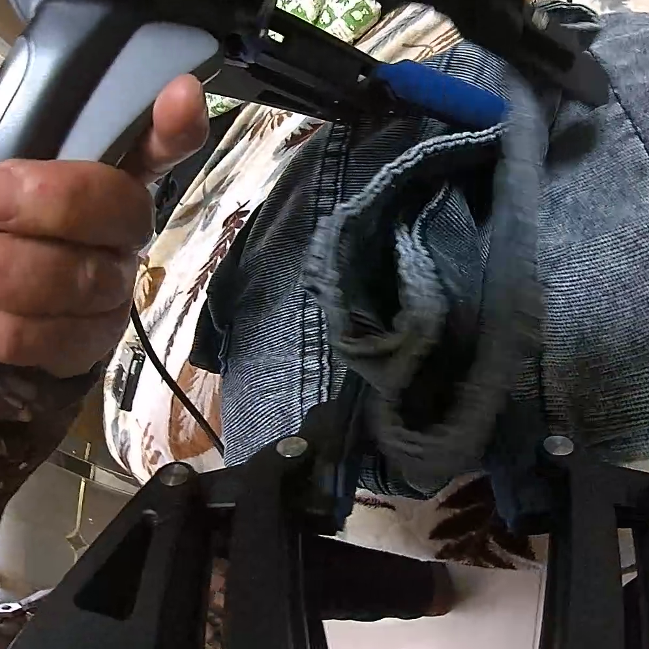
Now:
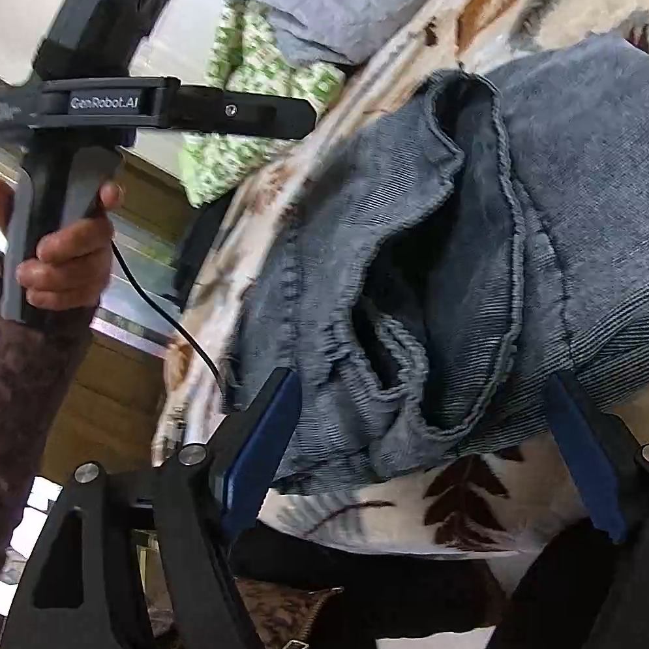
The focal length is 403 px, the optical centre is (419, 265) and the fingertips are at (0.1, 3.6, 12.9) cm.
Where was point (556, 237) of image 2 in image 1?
out of view
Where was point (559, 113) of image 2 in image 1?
out of view
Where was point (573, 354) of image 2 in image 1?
out of view
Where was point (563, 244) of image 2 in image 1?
out of view
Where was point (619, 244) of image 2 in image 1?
out of view
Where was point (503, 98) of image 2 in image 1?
[612, 47]
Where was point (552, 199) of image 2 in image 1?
out of view
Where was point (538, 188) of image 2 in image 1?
out of view
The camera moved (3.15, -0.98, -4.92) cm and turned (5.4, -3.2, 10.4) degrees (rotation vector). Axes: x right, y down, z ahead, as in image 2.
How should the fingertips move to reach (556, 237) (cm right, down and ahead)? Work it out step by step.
Match in image 1: out of view, so can't triangulate
Depth ≈ 14.4 cm
Right of the camera ≈ 5.1 cm
Down from the camera ≈ -1.1 cm
Offset = (right, down, depth) - fingertips = (5.1, -1.1, 14.4) - (0.1, 3.6, 12.9) = (5.0, -4.7, 1.5) cm
Between the fingers? no
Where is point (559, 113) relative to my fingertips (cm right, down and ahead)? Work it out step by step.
Match in image 1: out of view, so can't triangulate
Depth ≈ 16.3 cm
Right of the camera ≈ 6.3 cm
Down from the camera ≈ -6.8 cm
Offset = (right, down, depth) - fingertips = (6.3, -6.8, 16.3) - (0.1, 3.6, 12.9) = (6.2, -10.4, 3.4) cm
Between the fingers? no
